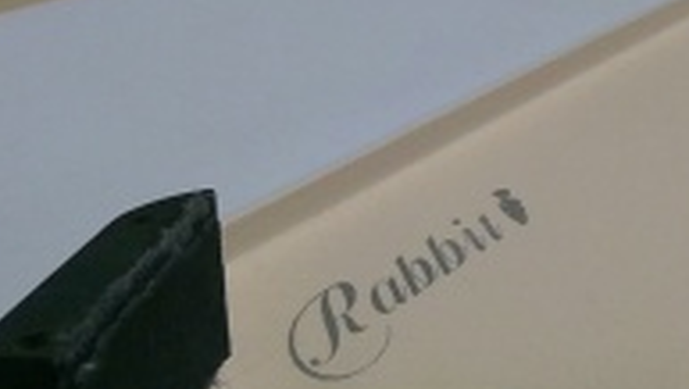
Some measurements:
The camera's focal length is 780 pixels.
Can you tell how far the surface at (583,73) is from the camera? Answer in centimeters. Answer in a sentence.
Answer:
That's 34.2 centimetres.
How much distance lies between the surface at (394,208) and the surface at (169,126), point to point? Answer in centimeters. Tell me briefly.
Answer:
Straight line: 10.9 centimetres.
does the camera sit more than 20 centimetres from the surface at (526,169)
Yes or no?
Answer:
Yes
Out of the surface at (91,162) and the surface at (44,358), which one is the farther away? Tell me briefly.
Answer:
the surface at (91,162)
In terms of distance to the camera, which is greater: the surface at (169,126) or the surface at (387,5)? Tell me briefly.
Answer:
The surface at (387,5).
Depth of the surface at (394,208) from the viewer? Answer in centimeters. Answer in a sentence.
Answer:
I'd estimate 27.6 centimetres.
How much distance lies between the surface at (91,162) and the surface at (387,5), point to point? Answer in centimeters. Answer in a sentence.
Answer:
That's roughly 17.9 centimetres.
